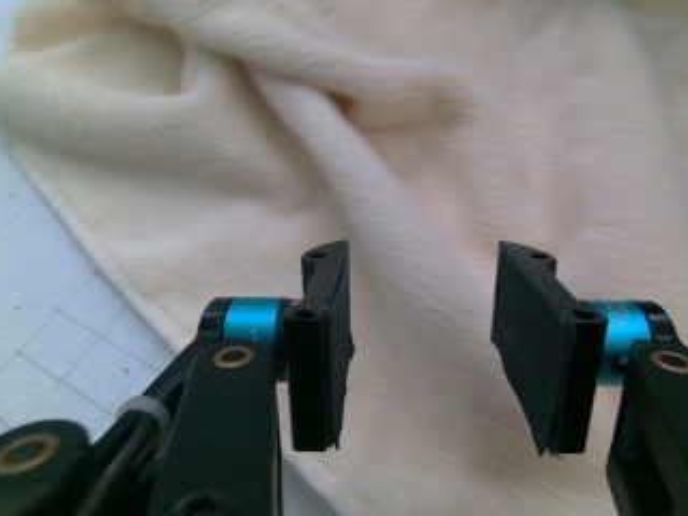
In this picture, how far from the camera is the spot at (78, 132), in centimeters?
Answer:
Approximately 22.8 cm.
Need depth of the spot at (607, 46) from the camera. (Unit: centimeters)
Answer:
Estimated at 23.9 cm.
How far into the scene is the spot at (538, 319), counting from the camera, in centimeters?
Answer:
Around 8.3 cm.
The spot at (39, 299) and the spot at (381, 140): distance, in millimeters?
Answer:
Roughly 161 mm.
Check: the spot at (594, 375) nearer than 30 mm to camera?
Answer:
nope
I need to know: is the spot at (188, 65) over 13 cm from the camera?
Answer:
yep
